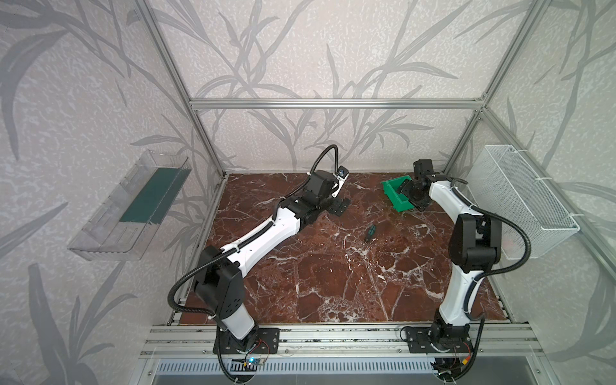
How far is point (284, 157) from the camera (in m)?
1.22
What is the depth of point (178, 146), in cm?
93.1
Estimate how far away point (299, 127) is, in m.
1.08
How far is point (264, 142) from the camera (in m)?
1.13
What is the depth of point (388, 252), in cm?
95.1
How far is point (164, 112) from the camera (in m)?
0.85
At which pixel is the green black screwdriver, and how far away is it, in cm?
(372, 230), 99.7 cm
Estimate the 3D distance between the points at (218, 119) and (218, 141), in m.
0.12
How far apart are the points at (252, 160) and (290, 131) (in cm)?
27.9
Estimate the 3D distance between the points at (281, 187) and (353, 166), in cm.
39.5
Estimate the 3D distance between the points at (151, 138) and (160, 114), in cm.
10.1
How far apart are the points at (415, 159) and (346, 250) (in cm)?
62.4
